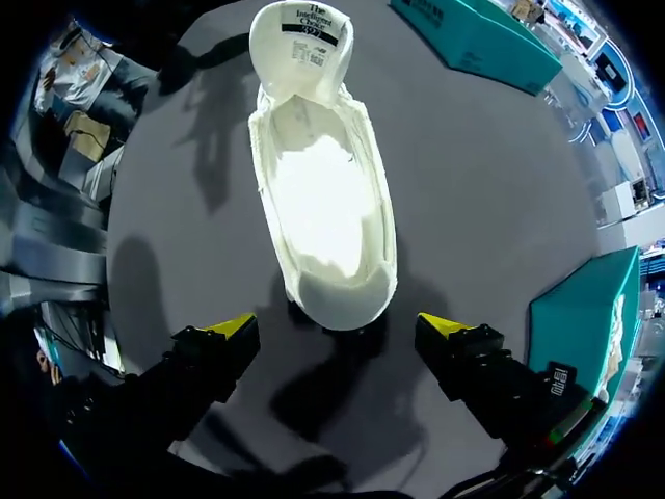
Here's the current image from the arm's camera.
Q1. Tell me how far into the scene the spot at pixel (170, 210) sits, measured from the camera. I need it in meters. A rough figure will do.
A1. 0.22 m.

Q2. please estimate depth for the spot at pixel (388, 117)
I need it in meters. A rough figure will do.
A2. 0.24 m.

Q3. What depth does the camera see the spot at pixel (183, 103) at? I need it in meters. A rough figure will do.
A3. 0.25 m.

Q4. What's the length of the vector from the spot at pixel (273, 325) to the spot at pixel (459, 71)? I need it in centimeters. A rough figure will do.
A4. 50 cm.

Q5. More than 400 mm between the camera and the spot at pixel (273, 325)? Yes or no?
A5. No.

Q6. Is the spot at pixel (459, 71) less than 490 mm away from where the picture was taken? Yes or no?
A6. Yes.

